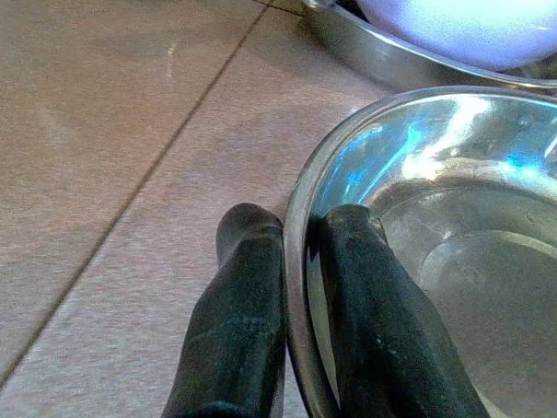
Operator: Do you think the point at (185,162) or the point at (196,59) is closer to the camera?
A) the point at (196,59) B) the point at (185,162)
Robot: B) the point at (185,162)
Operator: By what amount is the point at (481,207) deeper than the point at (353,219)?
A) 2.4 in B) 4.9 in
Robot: A) 2.4 in
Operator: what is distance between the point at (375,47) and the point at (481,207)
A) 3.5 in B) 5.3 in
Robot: A) 3.5 in
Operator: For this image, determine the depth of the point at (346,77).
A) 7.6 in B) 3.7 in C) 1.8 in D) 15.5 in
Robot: A) 7.6 in
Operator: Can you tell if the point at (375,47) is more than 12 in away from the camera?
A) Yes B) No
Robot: B) No
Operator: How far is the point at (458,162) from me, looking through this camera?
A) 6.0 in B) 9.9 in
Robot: A) 6.0 in
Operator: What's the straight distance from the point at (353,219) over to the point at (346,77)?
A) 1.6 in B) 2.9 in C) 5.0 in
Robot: C) 5.0 in
